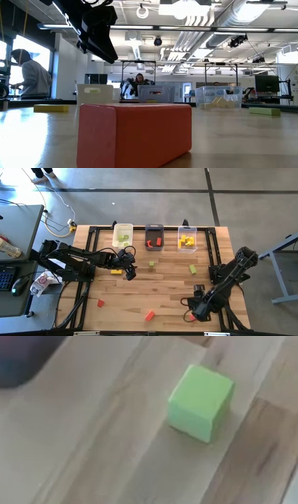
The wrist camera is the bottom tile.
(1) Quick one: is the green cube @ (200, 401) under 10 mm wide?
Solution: no
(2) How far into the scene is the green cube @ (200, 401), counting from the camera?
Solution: approx. 0.237 m
